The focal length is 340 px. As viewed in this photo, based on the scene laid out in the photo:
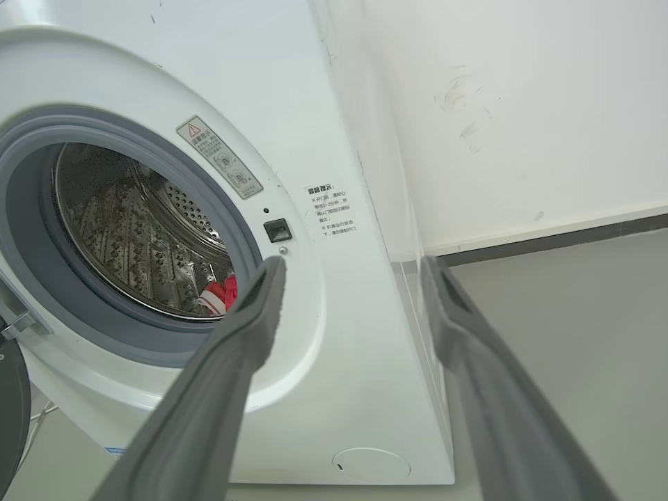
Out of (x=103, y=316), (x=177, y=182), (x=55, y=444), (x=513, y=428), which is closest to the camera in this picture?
(x=513, y=428)

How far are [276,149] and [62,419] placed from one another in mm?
1151

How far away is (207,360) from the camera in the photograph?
0.075 metres

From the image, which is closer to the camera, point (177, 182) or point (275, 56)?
point (275, 56)

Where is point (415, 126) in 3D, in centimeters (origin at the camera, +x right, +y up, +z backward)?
(19.1, 29.3, -79.9)

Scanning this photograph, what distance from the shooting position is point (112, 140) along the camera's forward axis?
30.8 cm

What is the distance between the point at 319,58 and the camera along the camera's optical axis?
23.1cm

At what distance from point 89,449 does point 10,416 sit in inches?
19.83

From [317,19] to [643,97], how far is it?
818mm

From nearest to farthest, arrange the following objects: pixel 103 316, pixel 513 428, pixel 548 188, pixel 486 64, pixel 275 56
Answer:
pixel 513 428
pixel 275 56
pixel 103 316
pixel 486 64
pixel 548 188

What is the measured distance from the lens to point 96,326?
478mm

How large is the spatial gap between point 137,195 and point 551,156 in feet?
3.091

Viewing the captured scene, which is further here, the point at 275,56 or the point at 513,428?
the point at 275,56

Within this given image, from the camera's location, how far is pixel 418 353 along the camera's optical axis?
36.8 cm

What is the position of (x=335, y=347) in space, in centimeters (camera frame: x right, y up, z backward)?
(0.1, -10.6, -37.6)

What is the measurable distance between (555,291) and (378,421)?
0.573m

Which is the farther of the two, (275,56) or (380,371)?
(380,371)

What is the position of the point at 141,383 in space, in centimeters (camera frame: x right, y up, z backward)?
(-28.8, -19.8, -51.9)

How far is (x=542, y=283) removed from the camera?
80.1 centimetres

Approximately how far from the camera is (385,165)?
1.374 feet

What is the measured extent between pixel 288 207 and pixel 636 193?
898 mm

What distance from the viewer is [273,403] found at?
45.1 cm

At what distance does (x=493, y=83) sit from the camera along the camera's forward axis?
718mm
